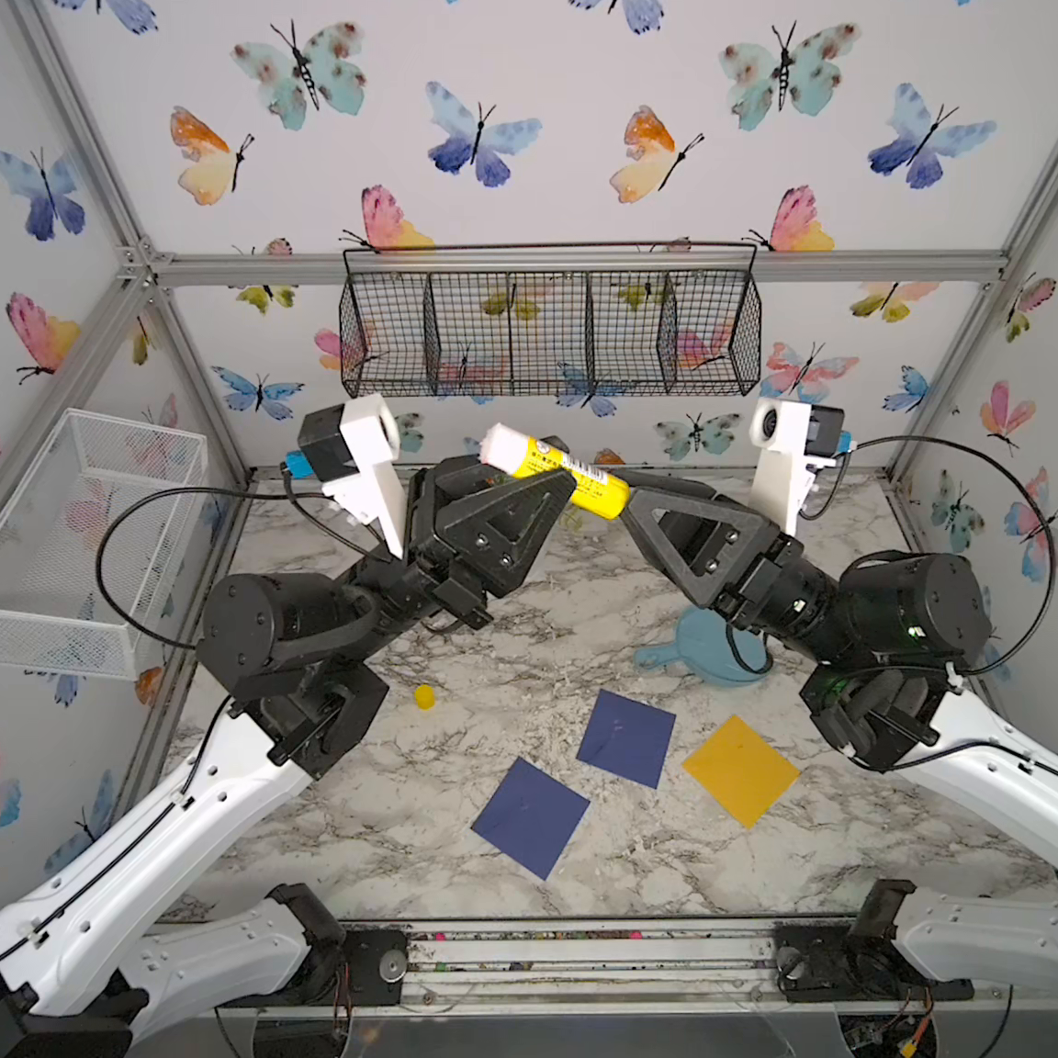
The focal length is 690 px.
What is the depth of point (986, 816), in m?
0.46
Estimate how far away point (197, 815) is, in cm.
42.3
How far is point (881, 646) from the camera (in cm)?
42.6
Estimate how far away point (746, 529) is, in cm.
40.5
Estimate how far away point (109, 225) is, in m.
0.89
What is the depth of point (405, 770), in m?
0.90
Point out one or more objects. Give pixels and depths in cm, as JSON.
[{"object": "left navy envelope", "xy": [531, 815], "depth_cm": 86.8}]
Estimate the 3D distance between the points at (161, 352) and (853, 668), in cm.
101.8
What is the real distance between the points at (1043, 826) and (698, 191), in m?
0.80
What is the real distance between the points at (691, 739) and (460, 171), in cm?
79.8
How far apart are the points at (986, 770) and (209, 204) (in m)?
1.03
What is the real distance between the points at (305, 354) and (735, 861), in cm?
93.9
